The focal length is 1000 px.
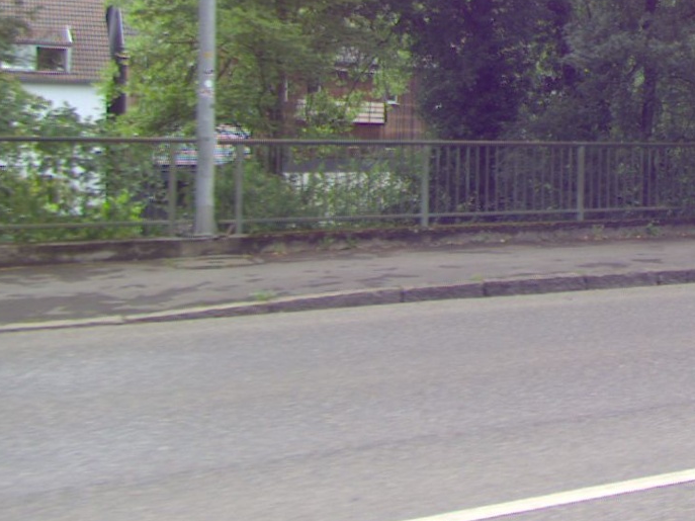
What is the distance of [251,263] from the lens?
10.2 meters

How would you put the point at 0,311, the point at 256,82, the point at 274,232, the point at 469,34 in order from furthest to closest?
the point at 469,34 → the point at 256,82 → the point at 274,232 → the point at 0,311

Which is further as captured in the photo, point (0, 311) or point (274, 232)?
point (274, 232)

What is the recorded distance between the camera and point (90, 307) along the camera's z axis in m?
8.35

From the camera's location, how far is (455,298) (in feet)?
28.0

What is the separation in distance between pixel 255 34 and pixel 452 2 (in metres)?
5.78

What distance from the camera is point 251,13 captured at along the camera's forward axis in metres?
14.2

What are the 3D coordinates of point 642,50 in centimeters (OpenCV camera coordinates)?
(379, -260, 1236)

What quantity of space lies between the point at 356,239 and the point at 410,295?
3.08 metres

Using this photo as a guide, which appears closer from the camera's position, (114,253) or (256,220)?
(114,253)

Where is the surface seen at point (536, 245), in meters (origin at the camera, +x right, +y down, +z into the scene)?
(2.09, -0.13, 11.00)

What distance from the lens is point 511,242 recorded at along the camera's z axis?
11.4 metres

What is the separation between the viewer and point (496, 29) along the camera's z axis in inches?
656

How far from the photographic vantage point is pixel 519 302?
27.4 ft

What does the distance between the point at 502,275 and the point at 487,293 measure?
0.29 metres

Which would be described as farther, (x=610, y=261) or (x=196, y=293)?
(x=610, y=261)

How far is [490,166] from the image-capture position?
15127mm

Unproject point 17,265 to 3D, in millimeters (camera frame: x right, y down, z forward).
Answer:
(-2996, -2, 10456)

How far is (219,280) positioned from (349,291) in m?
1.24

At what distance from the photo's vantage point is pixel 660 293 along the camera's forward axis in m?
8.54

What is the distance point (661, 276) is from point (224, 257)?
4.38 meters

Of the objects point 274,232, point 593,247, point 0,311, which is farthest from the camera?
point 274,232

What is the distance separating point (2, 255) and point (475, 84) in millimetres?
9254
